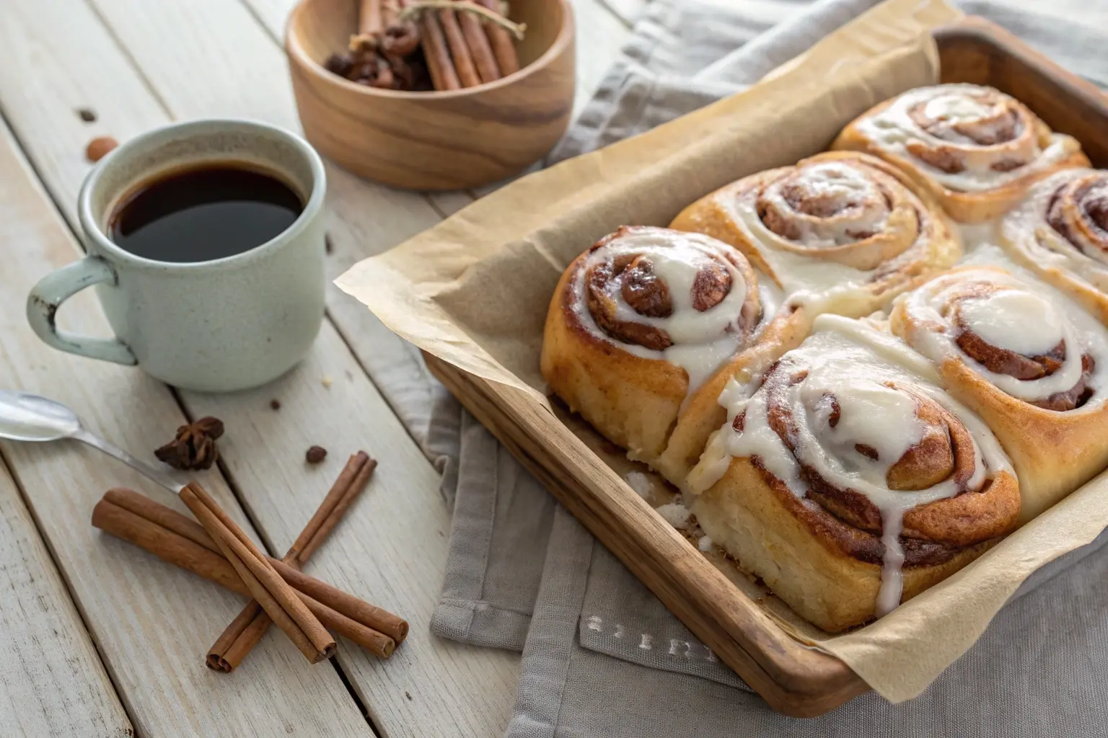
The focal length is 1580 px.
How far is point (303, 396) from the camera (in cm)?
54.2
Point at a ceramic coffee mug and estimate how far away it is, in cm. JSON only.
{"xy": [198, 295], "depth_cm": 48.8}
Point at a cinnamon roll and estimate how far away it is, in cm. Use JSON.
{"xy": [850, 479], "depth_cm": 45.8}
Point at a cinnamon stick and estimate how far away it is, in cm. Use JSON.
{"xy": [221, 571], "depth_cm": 48.1}
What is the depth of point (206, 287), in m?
0.49
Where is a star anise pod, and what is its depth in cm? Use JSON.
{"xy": [193, 445], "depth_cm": 51.1}
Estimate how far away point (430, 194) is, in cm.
62.4
